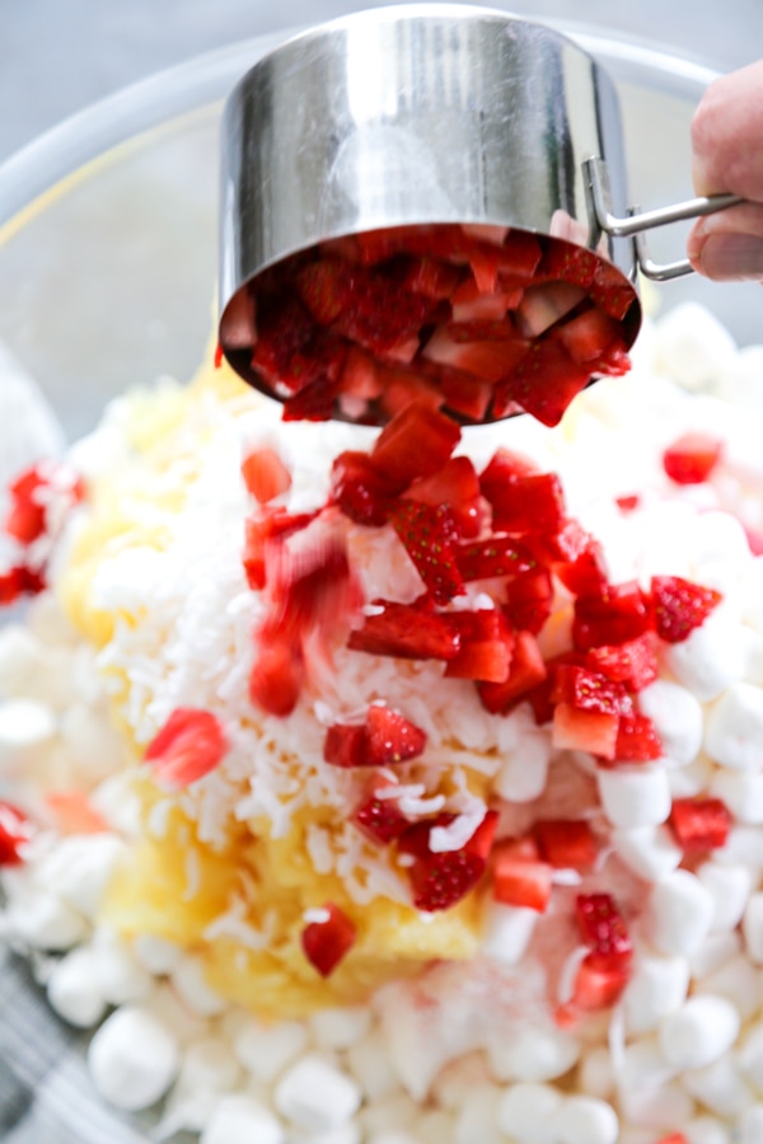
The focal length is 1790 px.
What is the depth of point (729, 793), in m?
0.251
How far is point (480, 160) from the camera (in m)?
0.217
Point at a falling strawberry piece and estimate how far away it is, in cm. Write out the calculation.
Location: (445, 864)
Edge pixels: (413, 894), (496, 814)
Size in the image = √((496 − 413)² + (894 − 814)²) = 115 px
Physical size ≈ 1.6 cm
Distance from the camera = focal length × physical size ÷ size in the image = 1790 × 1.6 ÷ 115 = 24.9 cm
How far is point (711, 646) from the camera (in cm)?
24.7
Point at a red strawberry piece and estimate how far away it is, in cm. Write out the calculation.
Location: (405, 633)
Edge pixels: (351, 632), (459, 640)
Size in the image = √((459 − 351)² + (640 − 632)²) = 108 px
Physical size ≈ 1.5 cm
Distance from the camera = focal length × physical size ÷ size in the image = 1790 × 1.5 ÷ 108 = 24.9 cm
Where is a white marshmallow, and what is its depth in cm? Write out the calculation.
Location: (132, 1059)
Edge pixels: (131, 1111), (134, 1006)
Size in the image = √((134 − 131)² + (1111 − 1006)²) = 105 px
Physical size ≈ 1.6 cm
Distance from the camera = focal length × physical size ÷ size in the image = 1790 × 1.6 ÷ 105 = 27.3 cm
